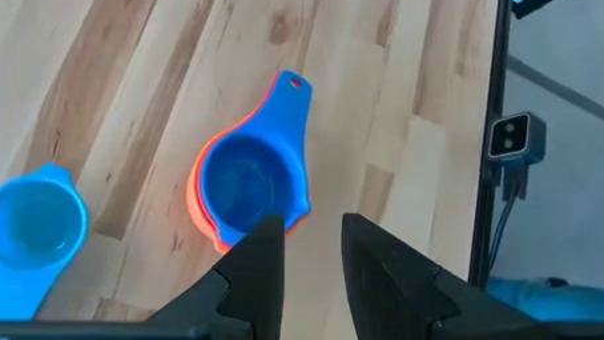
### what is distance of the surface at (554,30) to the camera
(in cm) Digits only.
210.8

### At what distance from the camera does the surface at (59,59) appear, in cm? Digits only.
31.4

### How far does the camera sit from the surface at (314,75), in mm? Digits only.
406

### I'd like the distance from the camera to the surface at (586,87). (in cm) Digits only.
211.4

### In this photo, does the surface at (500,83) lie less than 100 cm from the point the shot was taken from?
yes

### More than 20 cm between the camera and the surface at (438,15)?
yes

